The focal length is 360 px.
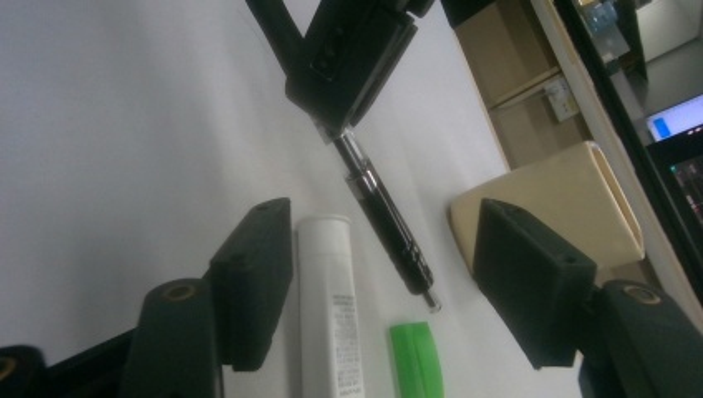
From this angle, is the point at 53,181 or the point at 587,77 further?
the point at 587,77

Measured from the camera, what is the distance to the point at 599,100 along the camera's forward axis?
4.053 ft

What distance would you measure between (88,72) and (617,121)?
1.475 m

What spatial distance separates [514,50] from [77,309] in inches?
72.58

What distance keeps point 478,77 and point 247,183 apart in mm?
1804

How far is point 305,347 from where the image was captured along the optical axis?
0.474 ft

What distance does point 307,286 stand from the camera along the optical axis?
15.4 cm

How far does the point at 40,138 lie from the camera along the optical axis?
11.6cm

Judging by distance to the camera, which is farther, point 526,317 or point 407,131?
point 407,131

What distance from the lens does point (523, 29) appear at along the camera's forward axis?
1568 mm

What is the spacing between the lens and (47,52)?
0.416ft

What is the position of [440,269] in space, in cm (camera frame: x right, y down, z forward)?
(6.5, 5.2, 26.3)

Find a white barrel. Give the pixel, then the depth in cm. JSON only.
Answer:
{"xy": [329, 307], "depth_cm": 14.8}

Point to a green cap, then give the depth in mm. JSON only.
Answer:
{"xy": [418, 360], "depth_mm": 188}

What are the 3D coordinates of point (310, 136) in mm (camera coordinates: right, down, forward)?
(-24, -36, 213)

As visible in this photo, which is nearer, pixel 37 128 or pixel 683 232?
pixel 37 128

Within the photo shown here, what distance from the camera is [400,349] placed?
18.9 centimetres

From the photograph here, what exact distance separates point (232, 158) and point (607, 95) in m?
1.444

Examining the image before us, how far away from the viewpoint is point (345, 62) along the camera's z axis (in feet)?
0.343
